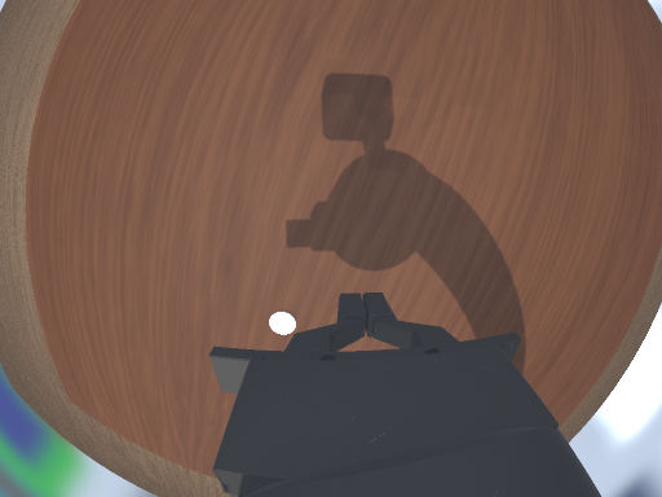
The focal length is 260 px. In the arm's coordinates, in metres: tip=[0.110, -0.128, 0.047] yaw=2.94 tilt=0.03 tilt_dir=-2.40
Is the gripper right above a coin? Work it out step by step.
Coin: pixel (282, 322)
Spot straight below the gripper: (349, 261)
Gap right in the picture: about -0.055 m
Gap up in the picture: about -0.052 m
Picture right, in the arm's axes = (cos(yaw), sin(yaw)) = (cos(2.94), sin(2.94)) = (-0.980, 0.200)
Picture up, in the arm's axes = (-sin(yaw), cos(yaw)) = (-0.200, -0.980)
Move = gap right * picture right + gap up * picture up = -0.055 * (-0.980, 0.200) + (-0.052) * (-0.200, -0.980) = (0.064, 0.040) m
New position = tip + move = (0.110, -0.128) + (0.064, 0.040) = (0.174, -0.088) m
Distance to move = sqrt(0.064^2 + 0.040^2) = 0.075 m
Lined up (within 0.02 m)? 0.075 >= 0.02, so no
